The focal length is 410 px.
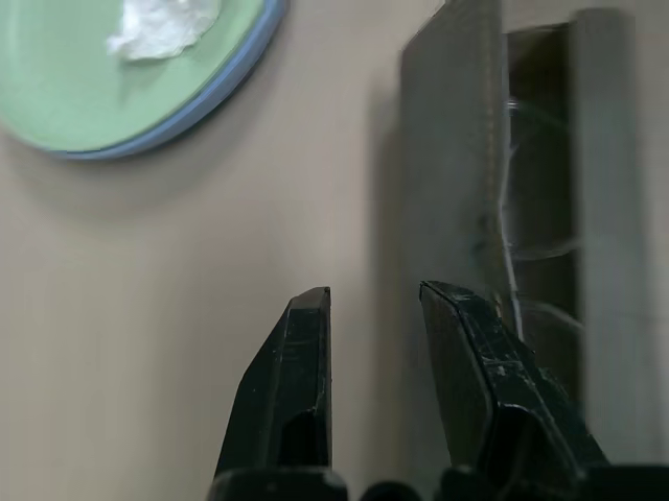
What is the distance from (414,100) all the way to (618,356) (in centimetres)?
8.8

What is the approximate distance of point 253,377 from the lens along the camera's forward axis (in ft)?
0.220

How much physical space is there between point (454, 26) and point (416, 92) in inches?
0.82

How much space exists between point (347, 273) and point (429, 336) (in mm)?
66

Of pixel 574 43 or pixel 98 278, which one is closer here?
pixel 574 43

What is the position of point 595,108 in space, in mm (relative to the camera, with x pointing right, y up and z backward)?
(71, 39, -110)

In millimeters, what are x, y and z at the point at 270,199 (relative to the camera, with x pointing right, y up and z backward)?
(-26, 22, -169)

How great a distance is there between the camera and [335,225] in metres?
0.160

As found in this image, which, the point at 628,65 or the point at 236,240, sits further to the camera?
the point at 236,240

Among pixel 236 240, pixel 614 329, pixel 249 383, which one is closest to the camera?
pixel 249 383

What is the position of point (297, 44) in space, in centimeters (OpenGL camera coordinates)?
(-1.5, 8.8, -17.3)

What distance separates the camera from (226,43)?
0.175m

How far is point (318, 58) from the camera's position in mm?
169

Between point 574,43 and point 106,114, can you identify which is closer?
point 574,43

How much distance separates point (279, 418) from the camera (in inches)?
2.38

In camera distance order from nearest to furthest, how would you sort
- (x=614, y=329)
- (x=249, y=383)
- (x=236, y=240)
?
(x=249, y=383) → (x=614, y=329) → (x=236, y=240)

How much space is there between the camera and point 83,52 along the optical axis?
0.680ft

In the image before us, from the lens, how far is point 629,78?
0.111m

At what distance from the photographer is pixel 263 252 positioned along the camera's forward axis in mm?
168

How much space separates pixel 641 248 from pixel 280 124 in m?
0.131

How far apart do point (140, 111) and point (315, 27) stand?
0.086 m

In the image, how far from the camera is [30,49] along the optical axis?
0.715 ft

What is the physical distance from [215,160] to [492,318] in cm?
14.0
